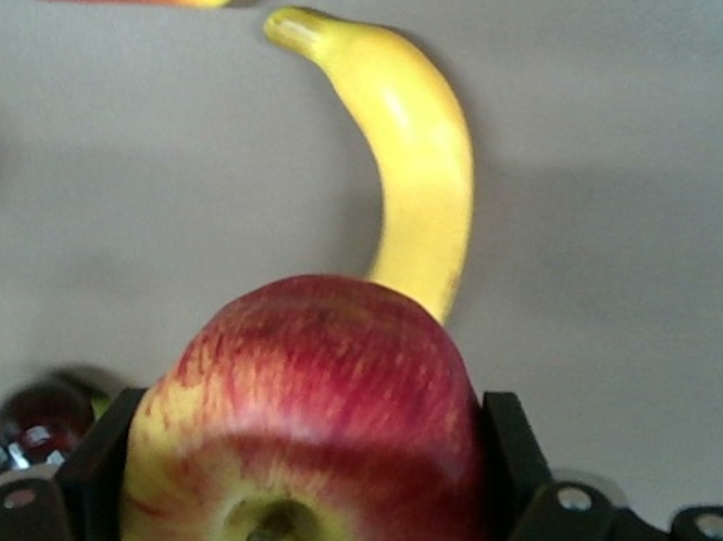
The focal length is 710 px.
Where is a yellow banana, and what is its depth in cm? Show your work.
Location: (411, 156)
Opposite edges: (342, 20), (456, 288)
Size in the image = √((456 − 342)² + (288 − 20)²) = 291 px
Real size ≈ 11.6 cm
Depth = focal length × real size ÷ size in the image = 710 × 11.6 ÷ 291 = 28.3 cm
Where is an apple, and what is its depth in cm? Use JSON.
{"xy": [300, 459], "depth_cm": 11.8}
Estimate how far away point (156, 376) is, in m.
0.345
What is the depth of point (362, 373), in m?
0.124
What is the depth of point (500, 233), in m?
0.316
